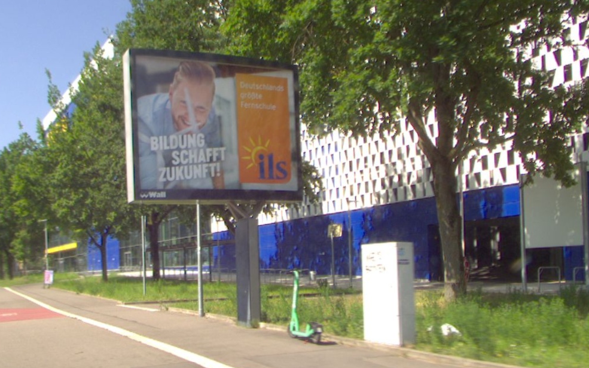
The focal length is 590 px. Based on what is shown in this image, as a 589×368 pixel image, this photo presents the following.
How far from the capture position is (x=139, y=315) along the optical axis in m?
15.2

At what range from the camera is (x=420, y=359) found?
804cm

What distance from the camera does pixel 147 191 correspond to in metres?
11.0

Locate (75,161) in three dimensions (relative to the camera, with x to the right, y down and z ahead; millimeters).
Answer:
(-12789, -1394, 33214)

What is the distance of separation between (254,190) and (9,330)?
6378 millimetres

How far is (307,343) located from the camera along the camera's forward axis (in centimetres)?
948

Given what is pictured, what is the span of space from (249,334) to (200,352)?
2.17 metres

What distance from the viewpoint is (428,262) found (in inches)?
1348

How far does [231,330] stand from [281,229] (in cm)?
3500

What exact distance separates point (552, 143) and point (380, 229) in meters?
21.4

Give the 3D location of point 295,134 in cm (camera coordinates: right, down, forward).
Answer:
(-3, -100, 1291)

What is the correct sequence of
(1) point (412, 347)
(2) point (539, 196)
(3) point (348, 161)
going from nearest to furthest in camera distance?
1. (1) point (412, 347)
2. (2) point (539, 196)
3. (3) point (348, 161)

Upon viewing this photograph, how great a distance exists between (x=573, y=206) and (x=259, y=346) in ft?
47.7

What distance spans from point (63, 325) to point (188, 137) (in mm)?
5533

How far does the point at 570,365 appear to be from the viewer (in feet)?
23.7

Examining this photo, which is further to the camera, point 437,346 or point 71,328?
point 71,328

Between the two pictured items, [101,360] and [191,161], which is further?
[191,161]

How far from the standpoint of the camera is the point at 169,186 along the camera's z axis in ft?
37.3

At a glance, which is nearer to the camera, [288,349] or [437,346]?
[437,346]

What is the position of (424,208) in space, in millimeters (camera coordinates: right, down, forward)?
(7155, 1402, 34695)

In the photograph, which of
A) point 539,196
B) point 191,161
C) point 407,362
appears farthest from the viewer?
point 539,196

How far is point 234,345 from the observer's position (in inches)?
367

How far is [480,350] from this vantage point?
7962mm
